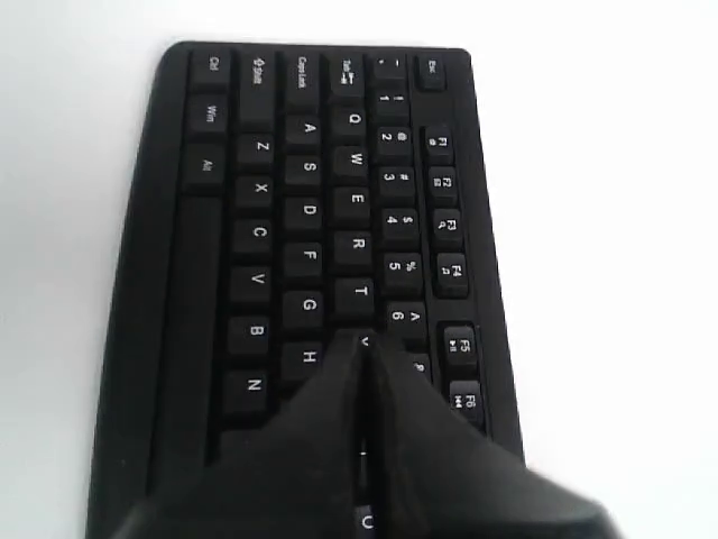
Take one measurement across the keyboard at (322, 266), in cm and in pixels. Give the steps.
True span ≈ 14.5 cm
Edges: (113, 294), (492, 244)
Span in pixels = √((492 − 113)² + (294 − 244)²) = 382 px
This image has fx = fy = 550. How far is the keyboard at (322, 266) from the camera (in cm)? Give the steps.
Depth = focal length × true span ÷ span in pixels = 550 × 14.5 ÷ 382 = 20.9 cm
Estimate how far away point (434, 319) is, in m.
0.205
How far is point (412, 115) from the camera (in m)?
0.239
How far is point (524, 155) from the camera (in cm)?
26.1
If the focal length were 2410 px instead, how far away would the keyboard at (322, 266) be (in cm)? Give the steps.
Depth = focal length × true span ÷ span in pixels = 2410 × 14.5 ÷ 382 = 91.5 cm
